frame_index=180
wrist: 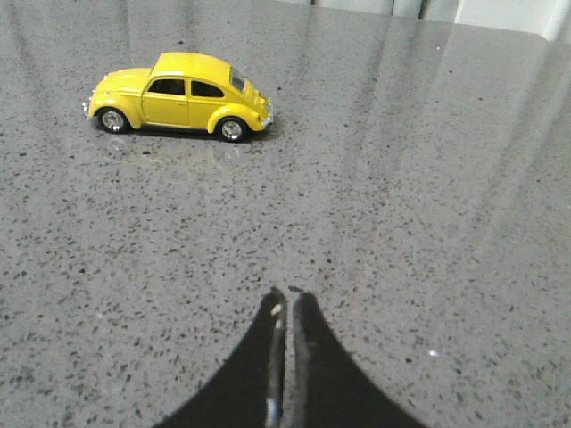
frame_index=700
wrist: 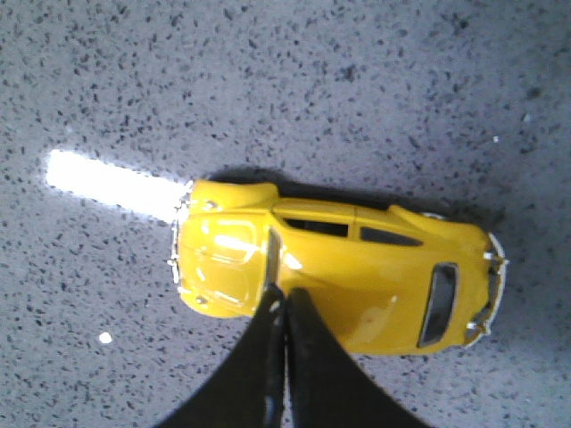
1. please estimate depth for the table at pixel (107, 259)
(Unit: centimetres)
Depth: 17.5 centimeters.
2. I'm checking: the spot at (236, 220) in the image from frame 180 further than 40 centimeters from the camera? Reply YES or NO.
NO
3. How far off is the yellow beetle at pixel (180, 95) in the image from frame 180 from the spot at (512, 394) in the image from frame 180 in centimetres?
Just about 21.7 centimeters.
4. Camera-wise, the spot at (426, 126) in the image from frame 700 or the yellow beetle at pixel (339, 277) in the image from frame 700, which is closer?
The yellow beetle at pixel (339, 277) in the image from frame 700 is closer to the camera.
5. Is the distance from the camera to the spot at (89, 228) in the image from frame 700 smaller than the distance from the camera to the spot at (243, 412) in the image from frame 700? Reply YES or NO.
NO
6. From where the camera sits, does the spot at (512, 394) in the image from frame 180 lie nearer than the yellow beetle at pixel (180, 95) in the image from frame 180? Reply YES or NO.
YES
